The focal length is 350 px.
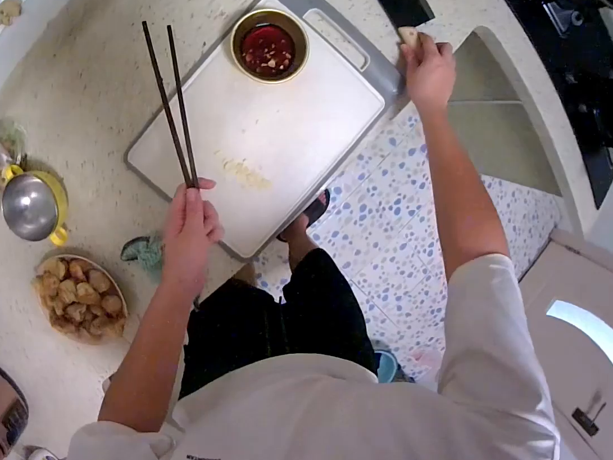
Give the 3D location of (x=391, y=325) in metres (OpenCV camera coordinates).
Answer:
(0.447, 0.487, 1.694)

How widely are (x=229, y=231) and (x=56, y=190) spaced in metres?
0.307

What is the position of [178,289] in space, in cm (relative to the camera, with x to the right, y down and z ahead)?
(-15.6, 7.7, 40.7)

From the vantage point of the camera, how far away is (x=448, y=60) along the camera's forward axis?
0.485 m

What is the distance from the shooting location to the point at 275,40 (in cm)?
49.1

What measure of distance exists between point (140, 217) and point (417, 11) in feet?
2.038

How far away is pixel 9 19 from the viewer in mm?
278

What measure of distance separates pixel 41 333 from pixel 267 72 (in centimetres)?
72.4

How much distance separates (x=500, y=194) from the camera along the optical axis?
1.530m

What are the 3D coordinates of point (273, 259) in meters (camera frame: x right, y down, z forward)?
(-0.139, 0.124, 1.483)

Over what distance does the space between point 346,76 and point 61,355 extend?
82.7 centimetres

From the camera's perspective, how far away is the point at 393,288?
162.2cm

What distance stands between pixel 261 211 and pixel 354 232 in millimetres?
966

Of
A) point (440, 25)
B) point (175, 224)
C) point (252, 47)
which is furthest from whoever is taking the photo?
point (440, 25)

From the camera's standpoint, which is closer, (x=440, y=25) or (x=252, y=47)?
(x=252, y=47)

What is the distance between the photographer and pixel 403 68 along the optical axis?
546 millimetres

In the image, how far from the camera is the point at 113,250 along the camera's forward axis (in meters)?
0.556

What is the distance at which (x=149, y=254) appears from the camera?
1.736 feet

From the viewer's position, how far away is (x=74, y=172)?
0.502m

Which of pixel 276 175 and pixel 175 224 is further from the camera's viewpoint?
pixel 276 175

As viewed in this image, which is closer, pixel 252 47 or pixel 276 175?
pixel 252 47

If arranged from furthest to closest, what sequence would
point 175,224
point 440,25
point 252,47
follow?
point 440,25
point 252,47
point 175,224

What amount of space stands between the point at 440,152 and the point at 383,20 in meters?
0.262
